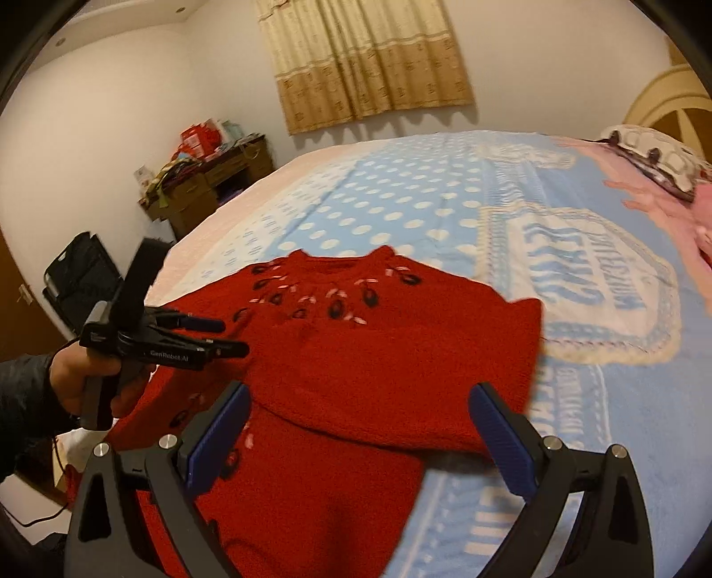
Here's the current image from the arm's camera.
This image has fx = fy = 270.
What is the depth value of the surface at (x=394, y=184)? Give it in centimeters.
Around 58.7 centimeters.

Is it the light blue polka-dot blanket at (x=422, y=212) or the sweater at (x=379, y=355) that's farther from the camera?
The light blue polka-dot blanket.

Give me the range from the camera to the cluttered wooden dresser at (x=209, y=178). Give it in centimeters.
Around 169.5 centimeters.

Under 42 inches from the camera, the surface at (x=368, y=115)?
No.

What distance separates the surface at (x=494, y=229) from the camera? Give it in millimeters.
Around 350 millimeters.

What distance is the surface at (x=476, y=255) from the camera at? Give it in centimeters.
Around 31.9 centimeters.

